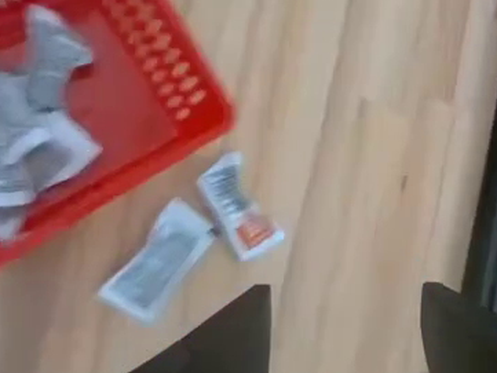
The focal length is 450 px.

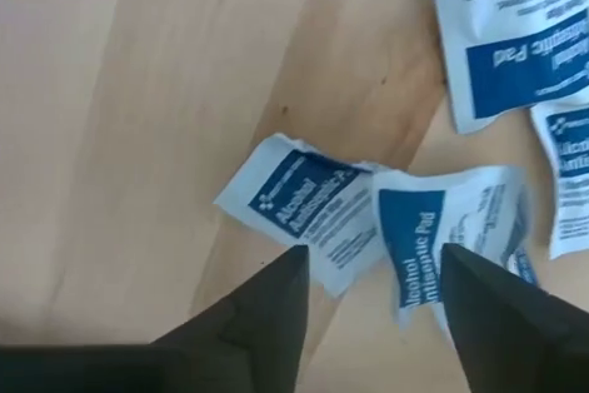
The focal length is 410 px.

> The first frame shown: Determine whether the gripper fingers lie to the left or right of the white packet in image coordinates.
right
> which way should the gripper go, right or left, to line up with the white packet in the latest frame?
right
